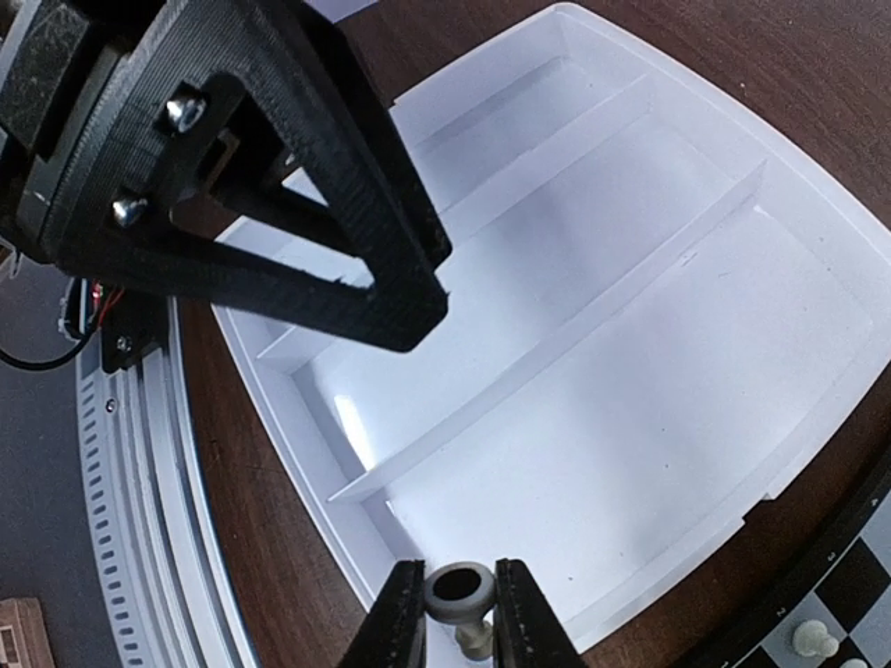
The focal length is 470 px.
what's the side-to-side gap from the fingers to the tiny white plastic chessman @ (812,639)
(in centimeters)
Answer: right: 14.5
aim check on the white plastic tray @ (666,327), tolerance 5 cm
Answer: No
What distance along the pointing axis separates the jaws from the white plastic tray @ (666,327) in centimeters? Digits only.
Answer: 12.5
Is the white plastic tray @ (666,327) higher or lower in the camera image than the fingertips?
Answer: Higher
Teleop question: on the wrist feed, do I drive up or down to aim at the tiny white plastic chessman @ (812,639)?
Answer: down
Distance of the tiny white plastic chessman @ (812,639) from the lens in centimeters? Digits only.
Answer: 12.4
